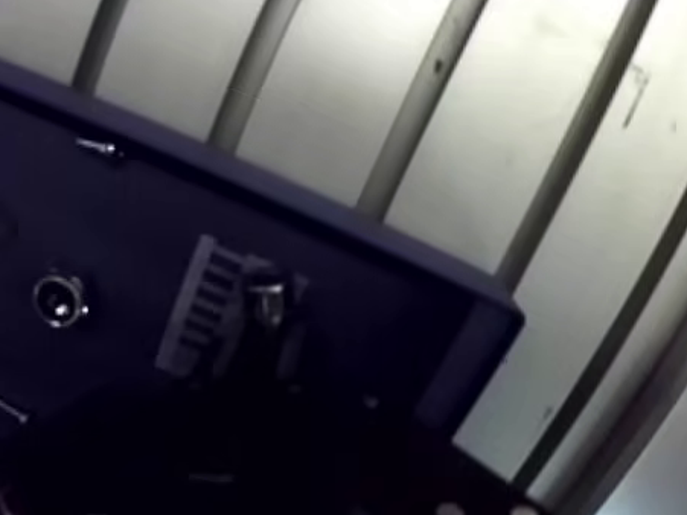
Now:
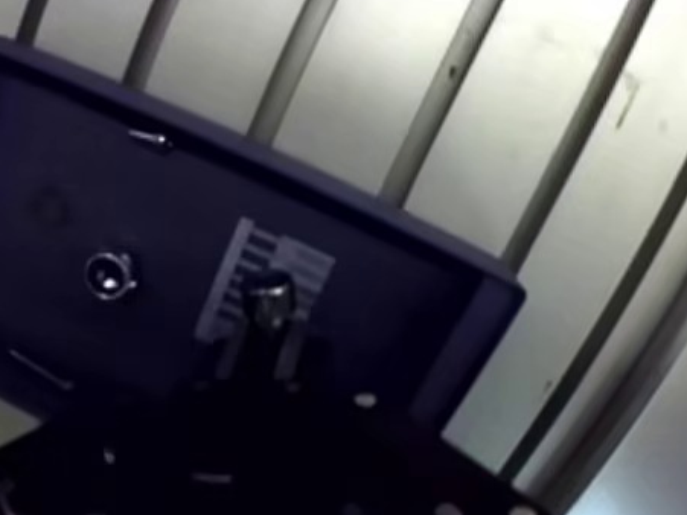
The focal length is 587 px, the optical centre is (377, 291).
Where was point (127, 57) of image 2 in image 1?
[76, 57]
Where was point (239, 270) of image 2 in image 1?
[202, 293]
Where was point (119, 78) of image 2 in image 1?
[68, 81]
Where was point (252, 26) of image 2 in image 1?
[210, 21]
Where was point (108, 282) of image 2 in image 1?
[60, 308]
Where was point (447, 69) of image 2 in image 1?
[431, 63]
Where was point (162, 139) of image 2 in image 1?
[111, 148]
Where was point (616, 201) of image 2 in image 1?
[623, 210]
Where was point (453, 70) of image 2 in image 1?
[438, 65]
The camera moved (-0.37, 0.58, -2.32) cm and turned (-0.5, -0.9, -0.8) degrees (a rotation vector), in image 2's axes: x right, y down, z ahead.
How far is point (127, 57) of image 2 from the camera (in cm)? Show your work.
Same point in image 1: (76, 57)
Lens distortion: too large to triangulate
Estimated depth ≈ 17.7 cm
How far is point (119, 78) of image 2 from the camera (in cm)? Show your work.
Same point in image 1: (68, 81)
Lens distortion: too large to triangulate
Estimated depth ≈ 18.0 cm
